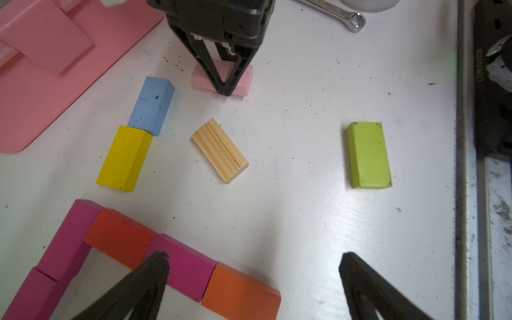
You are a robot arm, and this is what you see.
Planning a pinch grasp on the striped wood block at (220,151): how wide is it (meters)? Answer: approximately 0.029 meters
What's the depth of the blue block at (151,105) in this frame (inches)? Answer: approximately 7.6 inches
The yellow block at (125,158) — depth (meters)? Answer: approximately 0.179 meters
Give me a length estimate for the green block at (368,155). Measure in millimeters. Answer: approximately 60 millimeters
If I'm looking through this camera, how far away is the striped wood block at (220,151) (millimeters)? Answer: approximately 175 millimeters
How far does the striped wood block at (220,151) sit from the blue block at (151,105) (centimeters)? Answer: approximately 9.2 centimeters
